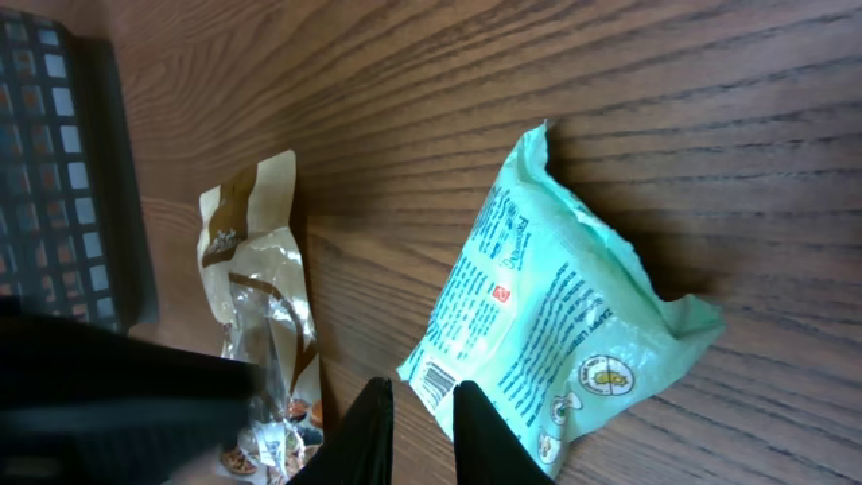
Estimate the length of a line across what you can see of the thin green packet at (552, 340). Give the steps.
Real size ≈ 6.7 cm
Opposite edges: (464, 247), (619, 411)
Size in pixels = √((619 - 464)² + (411 - 247)²) = 226 px
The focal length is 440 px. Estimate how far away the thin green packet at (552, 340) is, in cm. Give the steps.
Distance = focal length × real size / size in pixels = 440 × 6.7 / 226 = 13.0 cm
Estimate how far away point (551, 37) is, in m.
0.136
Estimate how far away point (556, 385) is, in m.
0.123
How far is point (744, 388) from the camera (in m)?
0.116
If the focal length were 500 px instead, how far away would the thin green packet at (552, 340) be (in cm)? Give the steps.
Distance = focal length × real size / size in pixels = 500 × 6.7 / 226 = 14.8 cm
